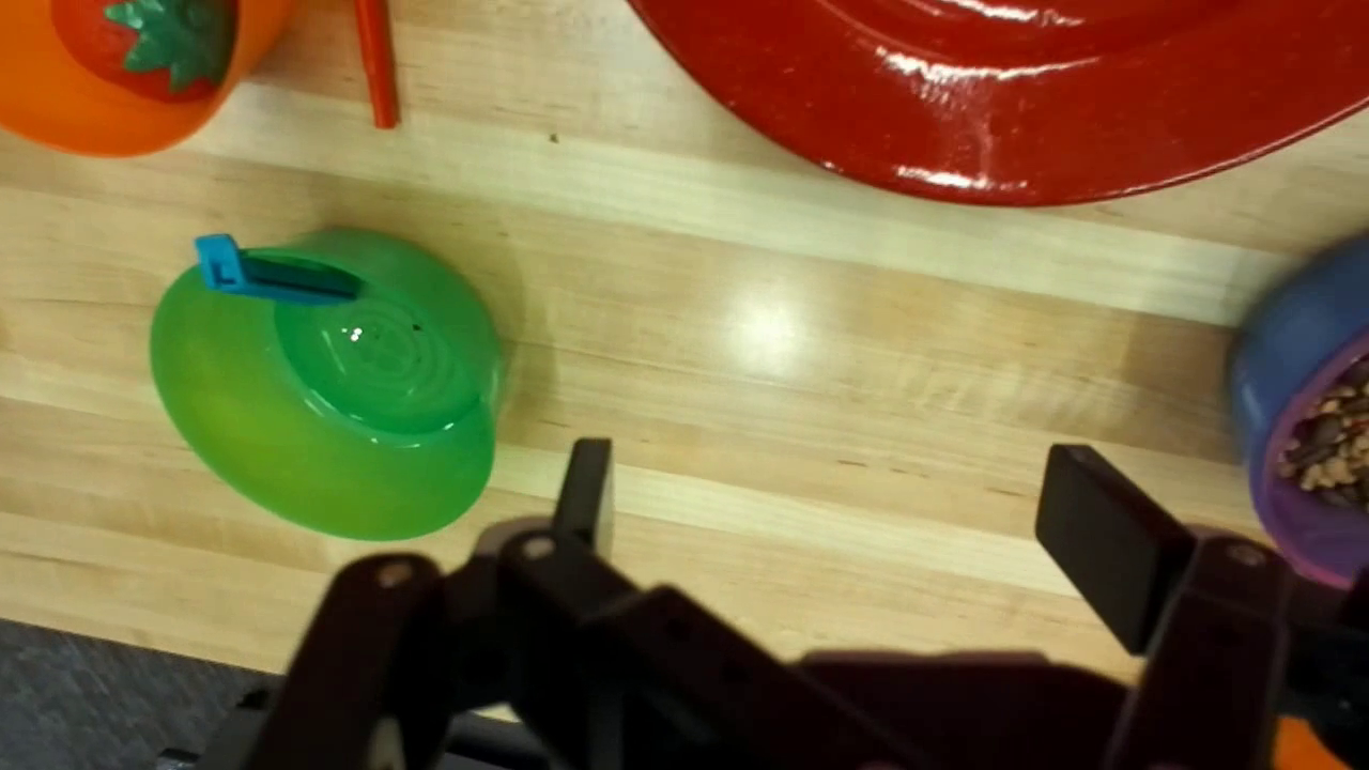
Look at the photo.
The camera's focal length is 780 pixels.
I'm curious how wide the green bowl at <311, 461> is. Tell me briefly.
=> 4.7 in or so.
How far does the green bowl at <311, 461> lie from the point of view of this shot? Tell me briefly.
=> Depth: 12.4 in.
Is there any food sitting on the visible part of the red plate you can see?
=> No, it looks empty.
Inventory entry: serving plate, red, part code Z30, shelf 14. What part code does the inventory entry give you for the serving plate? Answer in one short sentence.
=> The part code for the serving plate is Z30.
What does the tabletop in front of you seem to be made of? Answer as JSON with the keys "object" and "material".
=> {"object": "tabletop", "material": "wood"}
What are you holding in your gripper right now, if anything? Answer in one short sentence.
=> I'm not holding anything; the gripper is open and empty.
